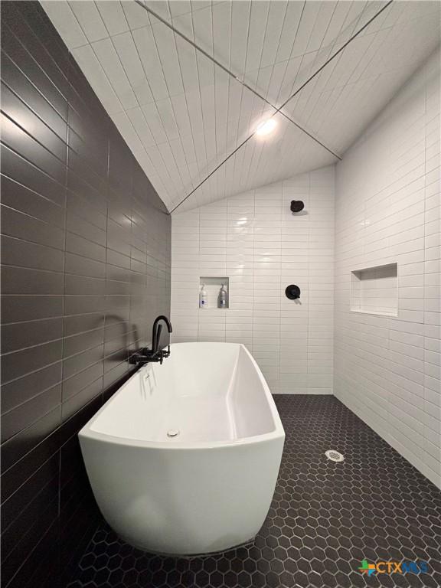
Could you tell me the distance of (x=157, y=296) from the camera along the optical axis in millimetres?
2383

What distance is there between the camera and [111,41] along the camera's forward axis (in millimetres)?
930

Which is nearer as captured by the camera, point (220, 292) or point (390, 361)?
point (390, 361)

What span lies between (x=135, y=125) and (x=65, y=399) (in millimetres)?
1489

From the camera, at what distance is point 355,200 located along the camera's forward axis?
243 cm

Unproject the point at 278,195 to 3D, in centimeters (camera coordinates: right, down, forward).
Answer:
(74, -126, 296)

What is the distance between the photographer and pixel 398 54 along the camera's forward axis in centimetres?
149

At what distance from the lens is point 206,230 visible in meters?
2.99

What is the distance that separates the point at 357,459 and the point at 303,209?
260 centimetres

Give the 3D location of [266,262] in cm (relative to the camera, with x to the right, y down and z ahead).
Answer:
(58, -41, 295)

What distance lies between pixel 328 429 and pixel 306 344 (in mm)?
1033

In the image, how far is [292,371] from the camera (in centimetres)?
289

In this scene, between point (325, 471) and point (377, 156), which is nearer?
point (325, 471)

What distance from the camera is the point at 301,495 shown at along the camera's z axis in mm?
1364

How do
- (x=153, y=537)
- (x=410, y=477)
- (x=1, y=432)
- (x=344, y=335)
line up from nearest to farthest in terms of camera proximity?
1. (x=1, y=432)
2. (x=153, y=537)
3. (x=410, y=477)
4. (x=344, y=335)

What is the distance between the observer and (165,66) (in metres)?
1.10

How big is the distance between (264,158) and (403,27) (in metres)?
1.16

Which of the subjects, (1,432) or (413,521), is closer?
(1,432)

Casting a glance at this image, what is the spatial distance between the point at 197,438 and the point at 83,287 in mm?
1315

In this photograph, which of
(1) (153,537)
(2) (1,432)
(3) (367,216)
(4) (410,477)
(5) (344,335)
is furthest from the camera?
(5) (344,335)

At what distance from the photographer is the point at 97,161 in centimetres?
114

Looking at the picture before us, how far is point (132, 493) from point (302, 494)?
1.09 m

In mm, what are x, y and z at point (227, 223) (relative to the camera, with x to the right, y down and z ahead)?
(94, -914, 2979)
